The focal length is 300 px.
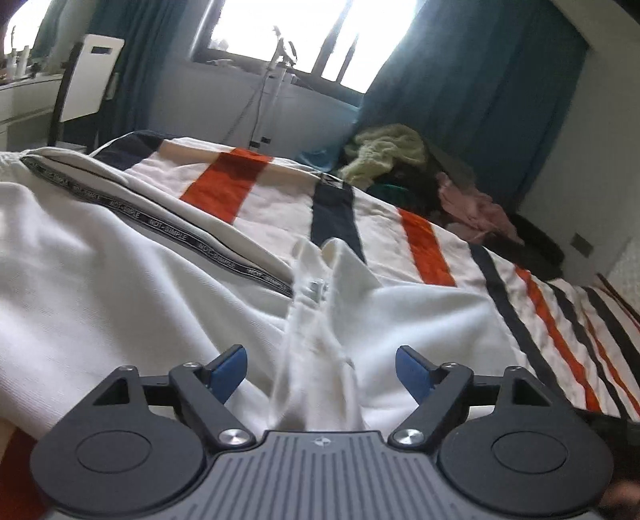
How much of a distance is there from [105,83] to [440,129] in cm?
183.4

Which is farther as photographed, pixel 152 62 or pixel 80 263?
pixel 152 62

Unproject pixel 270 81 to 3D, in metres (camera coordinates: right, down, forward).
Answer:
(-0.279, -1.067, 1.347)

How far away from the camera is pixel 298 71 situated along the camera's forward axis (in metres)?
1.472

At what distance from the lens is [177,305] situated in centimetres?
20.1

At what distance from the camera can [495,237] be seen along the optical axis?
1.231 metres

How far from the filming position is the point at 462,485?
1.74 inches

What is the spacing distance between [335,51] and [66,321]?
1.928m

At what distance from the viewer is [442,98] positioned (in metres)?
1.429

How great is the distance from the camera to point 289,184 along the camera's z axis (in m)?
0.594

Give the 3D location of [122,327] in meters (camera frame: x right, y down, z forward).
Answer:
(-0.141, 0.035, 0.176)

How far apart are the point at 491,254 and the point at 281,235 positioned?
2.022 feet

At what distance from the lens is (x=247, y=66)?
4.588 feet

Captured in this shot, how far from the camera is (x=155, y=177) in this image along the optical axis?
40.7 centimetres

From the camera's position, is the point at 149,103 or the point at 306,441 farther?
the point at 149,103

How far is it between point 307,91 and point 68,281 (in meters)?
1.702

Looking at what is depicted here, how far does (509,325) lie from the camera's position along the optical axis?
50.8 centimetres

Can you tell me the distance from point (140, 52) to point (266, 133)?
3.228 ft

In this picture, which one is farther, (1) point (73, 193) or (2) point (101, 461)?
(1) point (73, 193)

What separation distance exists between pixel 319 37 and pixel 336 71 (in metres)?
0.264

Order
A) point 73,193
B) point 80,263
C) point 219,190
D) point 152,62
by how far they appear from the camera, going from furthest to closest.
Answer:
point 152,62
point 219,190
point 73,193
point 80,263

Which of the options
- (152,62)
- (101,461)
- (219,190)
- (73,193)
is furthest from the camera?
(152,62)

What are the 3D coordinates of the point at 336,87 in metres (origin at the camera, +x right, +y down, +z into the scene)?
(0.086, -1.141, 1.530)
